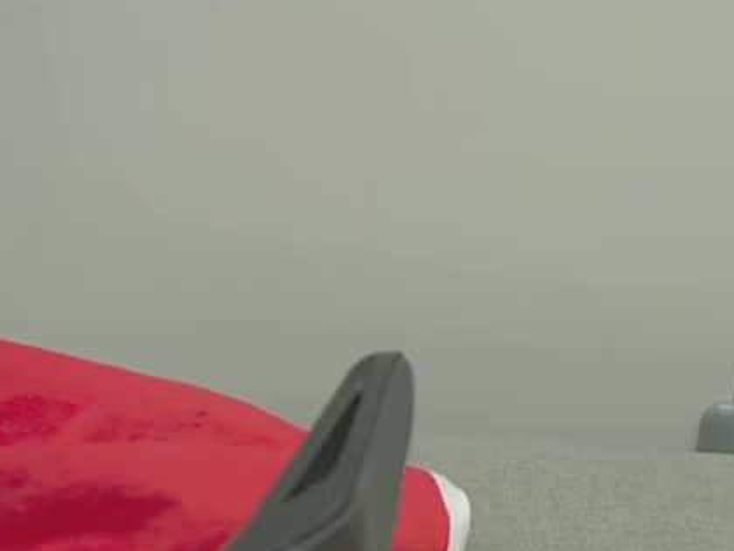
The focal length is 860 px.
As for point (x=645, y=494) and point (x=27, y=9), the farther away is point (x=27, y=9).
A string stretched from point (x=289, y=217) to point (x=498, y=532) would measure 17.1 inches.
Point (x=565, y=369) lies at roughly 29.9 inches from the camera.
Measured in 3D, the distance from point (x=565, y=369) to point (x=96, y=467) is 20.9 inches.
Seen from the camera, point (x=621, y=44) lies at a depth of 25.8 inches.
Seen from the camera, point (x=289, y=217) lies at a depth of 29.7 inches.
